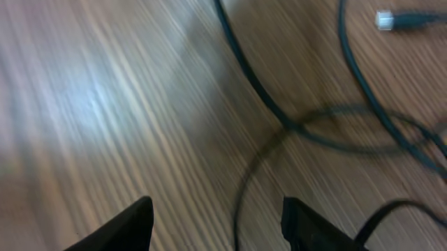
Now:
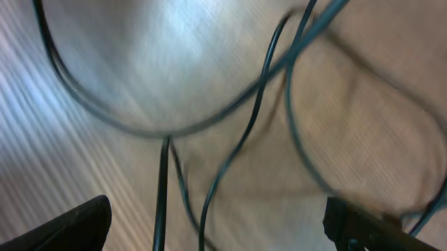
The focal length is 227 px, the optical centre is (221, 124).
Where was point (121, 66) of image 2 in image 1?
[207, 48]
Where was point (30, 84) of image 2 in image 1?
[112, 63]
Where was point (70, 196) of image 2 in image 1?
[141, 181]
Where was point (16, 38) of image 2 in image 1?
[104, 18]
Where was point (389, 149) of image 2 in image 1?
out of view
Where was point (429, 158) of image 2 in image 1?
out of view
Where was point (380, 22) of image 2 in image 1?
out of view
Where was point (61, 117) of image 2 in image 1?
[139, 98]
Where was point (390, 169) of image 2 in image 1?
out of view
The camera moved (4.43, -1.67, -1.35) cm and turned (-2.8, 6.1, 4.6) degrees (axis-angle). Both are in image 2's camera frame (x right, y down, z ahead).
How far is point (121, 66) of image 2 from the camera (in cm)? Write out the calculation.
Match in image 1: (207, 48)
Lens distortion: small
Corrected for the turn = (207, 48) rotated by (2.8, -6.1, -4.6) degrees = (175, 37)
Shift in x = 175 - 121 = 54 px
Pixels from centre = 175 - 221 = -46 px
Depth = (focal length * move right - pixels from centre * move ahead) / shift = (227 * 4.43 - (-46) * (-1.35)) / 54 = (1005.61 - 62.1) / 54 = 943.51 / 54 = 17.5 cm
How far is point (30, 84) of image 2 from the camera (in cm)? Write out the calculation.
Match in image 1: (112, 63)
Lens distortion: small
Corrected for the turn = (112, 63) rotated by (2.8, -6.1, -4.6) degrees = (73, 57)
Shift in x = 73 - 30 = 43 px
Pixels from centre = 73 - 221 = -148 px
Depth = (focal length * move right - pixels from centre * move ahead) / shift = (227 * 4.43 - (-148) * (-1.35)) / 43 = (1005.61 - 199.8) / 43 = 805.81 / 43 = 18.7 cm
